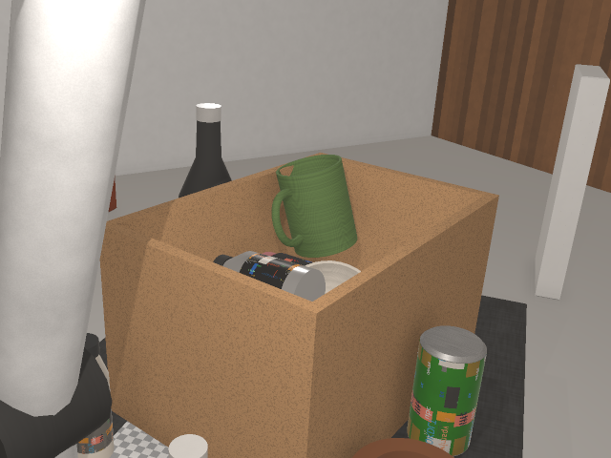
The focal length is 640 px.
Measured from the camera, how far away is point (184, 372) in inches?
23.62

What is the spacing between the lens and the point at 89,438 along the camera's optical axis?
1.999 ft

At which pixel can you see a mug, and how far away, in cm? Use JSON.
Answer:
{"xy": [315, 207], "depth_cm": 78.2}

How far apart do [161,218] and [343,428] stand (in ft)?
0.921

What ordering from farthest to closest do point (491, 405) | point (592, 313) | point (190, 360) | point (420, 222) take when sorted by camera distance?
point (592, 313) → point (420, 222) → point (491, 405) → point (190, 360)

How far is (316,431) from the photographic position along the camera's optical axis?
1.754ft

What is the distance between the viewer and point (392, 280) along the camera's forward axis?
0.580 meters

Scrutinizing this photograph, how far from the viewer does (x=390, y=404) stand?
0.660 meters

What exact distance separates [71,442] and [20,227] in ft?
0.600

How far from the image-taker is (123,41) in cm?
30.3

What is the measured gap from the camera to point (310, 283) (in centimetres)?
60.2

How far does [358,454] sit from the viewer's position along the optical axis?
23.30 inches

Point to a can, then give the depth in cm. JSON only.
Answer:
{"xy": [446, 387], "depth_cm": 62.9}

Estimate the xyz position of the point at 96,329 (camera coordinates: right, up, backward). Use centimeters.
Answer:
(-65.5, -31.6, -200.2)

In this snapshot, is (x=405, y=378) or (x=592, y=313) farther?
(x=592, y=313)

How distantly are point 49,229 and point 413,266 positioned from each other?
365 mm

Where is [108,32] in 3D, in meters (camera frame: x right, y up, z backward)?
(-0.091, 0.090, -0.293)

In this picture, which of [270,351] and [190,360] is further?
[190,360]

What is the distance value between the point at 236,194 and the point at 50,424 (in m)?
0.388
